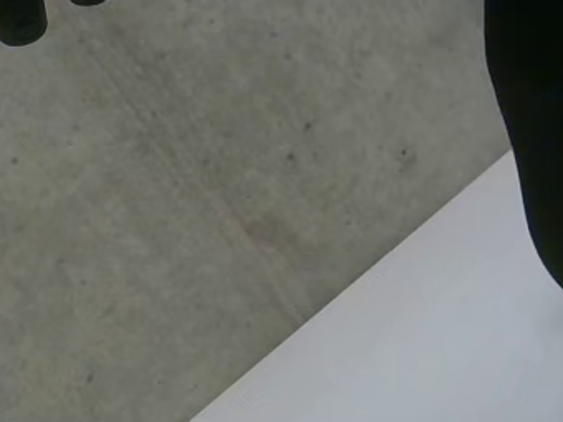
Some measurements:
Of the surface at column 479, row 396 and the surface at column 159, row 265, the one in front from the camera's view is the surface at column 479, row 396.
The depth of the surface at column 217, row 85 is 69.5 cm.
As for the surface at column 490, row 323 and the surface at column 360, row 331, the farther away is the surface at column 360, row 331.
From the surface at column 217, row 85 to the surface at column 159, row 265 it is 20.2 cm.
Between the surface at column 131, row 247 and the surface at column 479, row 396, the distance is 37.2 cm.
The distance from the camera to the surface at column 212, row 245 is 68.7 cm.
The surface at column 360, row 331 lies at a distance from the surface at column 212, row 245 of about 18.1 cm.
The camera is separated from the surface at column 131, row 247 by 65.8 cm.
